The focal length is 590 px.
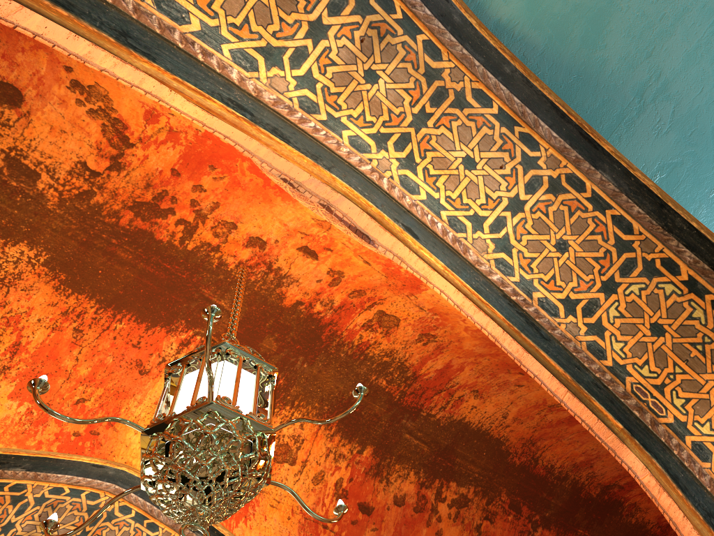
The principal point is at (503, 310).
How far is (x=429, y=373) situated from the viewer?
489cm

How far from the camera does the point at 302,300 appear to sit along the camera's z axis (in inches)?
169

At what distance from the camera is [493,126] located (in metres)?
3.19

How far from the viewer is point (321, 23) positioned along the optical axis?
8.69 feet

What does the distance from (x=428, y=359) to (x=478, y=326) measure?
4.94 feet

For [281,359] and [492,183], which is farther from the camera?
[281,359]

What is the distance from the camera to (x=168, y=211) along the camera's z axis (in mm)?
3758

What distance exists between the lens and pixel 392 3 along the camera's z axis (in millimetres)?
2774

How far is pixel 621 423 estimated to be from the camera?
3.22 meters

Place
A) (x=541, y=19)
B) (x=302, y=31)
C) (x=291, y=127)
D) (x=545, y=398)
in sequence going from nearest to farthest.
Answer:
(x=302, y=31), (x=291, y=127), (x=541, y=19), (x=545, y=398)

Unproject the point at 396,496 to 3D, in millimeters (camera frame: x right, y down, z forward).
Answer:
(-817, 1509, 4825)

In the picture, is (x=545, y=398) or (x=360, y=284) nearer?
(x=360, y=284)

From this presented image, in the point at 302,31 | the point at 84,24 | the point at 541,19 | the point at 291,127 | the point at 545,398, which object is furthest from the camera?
the point at 545,398

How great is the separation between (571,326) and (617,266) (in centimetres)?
41

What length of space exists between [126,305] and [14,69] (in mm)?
1417

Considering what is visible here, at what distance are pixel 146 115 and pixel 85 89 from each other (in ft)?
1.05

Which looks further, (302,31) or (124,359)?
(124,359)

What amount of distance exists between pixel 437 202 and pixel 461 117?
466 millimetres

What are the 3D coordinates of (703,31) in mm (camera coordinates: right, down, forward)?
(1167, -1638, 3484)

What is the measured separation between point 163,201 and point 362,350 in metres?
1.71

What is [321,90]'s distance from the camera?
2.84 metres

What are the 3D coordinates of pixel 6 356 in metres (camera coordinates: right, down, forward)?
(-2.76, 0.26, 3.32)

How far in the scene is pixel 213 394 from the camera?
85.4 inches
